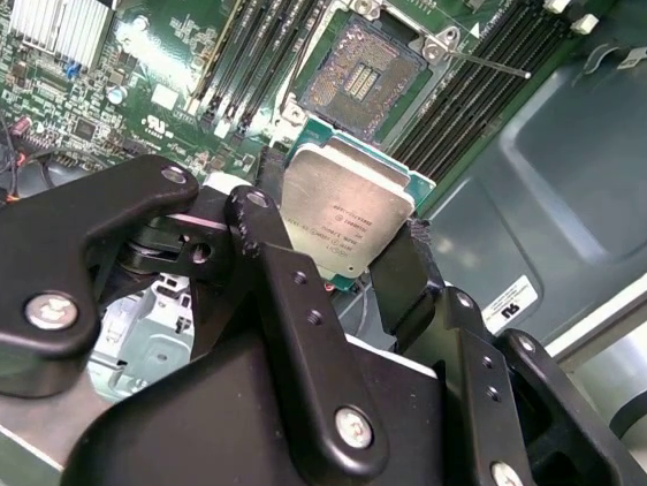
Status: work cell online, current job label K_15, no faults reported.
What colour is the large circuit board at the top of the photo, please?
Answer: It is green.
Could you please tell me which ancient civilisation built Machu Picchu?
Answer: Machu Picchu was built by the Inca civilisation in the fifteenth century.
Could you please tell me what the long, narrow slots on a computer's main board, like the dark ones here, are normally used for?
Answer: They are normally used to hold memory modules.
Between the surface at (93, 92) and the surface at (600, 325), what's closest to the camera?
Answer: the surface at (600, 325)
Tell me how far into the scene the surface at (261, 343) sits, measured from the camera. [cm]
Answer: 7.8 cm
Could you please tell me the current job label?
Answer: The job label is K_15.
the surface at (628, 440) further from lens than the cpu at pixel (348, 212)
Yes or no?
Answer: yes
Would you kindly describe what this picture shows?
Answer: A black robotic gripper is holding a processor near an open socket on a computer circuit board, with a grey metal surface to the right.
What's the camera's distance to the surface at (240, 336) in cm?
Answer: 7.9 cm
